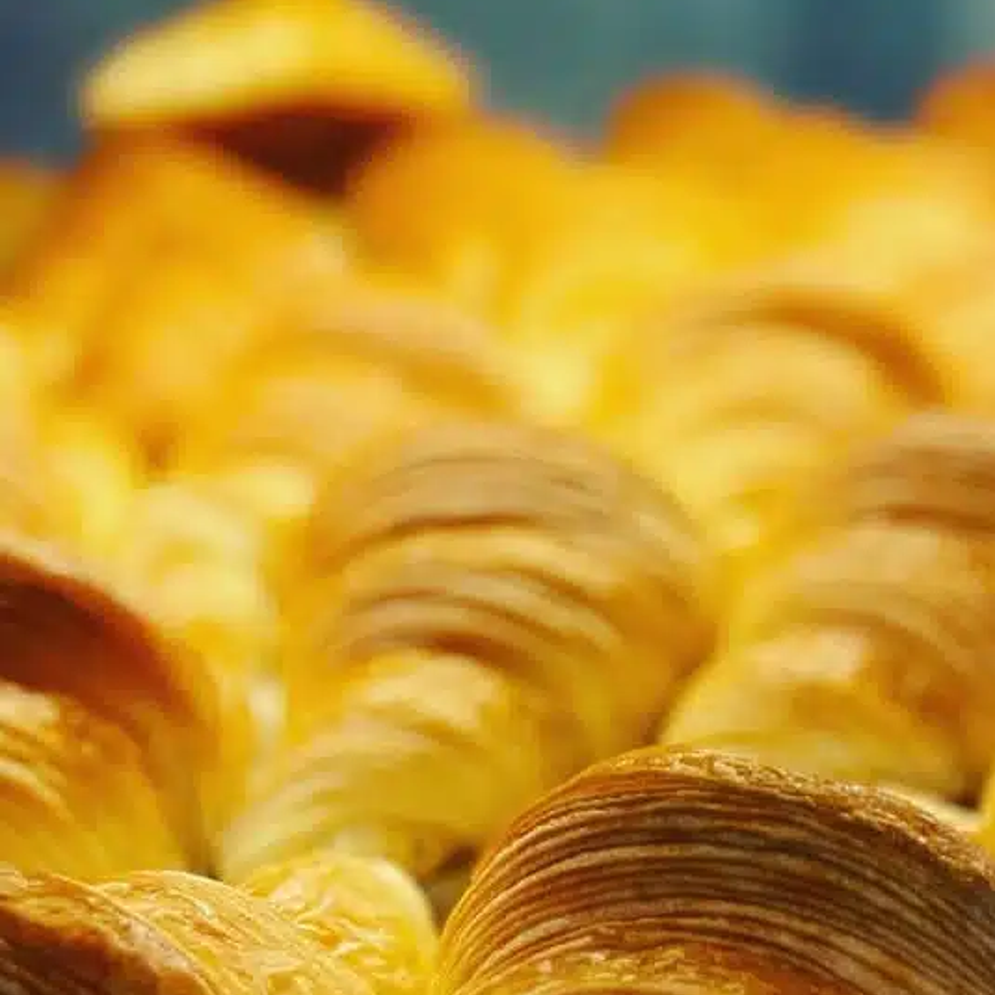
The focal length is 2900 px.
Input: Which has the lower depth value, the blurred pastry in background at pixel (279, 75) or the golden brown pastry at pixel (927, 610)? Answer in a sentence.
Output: For the blurred pastry in background at pixel (279, 75) versus the golden brown pastry at pixel (927, 610), closer to the camera is the golden brown pastry.
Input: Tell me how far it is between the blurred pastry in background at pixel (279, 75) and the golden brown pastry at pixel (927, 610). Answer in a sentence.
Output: A straight line from the blurred pastry in background at pixel (279, 75) to the golden brown pastry at pixel (927, 610) would be 39.9 cm long.
